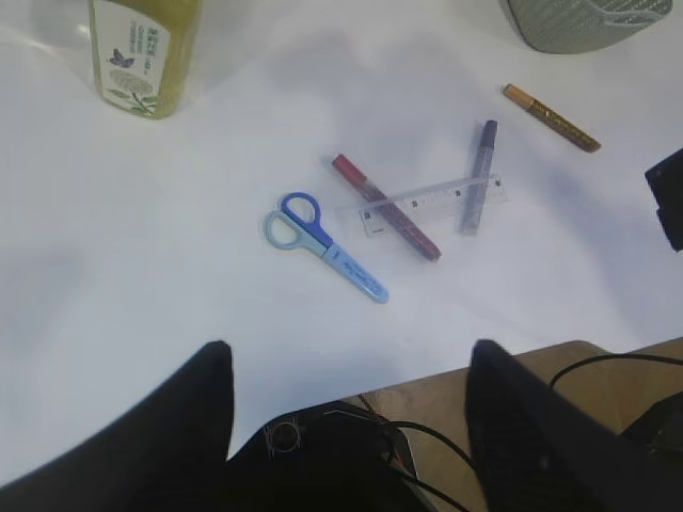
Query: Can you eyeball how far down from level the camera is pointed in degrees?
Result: 65 degrees
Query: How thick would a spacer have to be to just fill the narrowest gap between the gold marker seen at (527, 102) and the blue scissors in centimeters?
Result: 26.0 cm
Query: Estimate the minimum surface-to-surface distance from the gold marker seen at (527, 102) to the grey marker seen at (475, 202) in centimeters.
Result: 4.9 cm
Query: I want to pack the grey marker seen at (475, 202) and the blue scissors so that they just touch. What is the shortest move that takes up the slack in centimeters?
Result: 10.4 cm
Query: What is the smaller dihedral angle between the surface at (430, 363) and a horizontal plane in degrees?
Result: 0 degrees
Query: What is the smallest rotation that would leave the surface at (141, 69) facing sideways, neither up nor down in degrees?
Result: 0 degrees
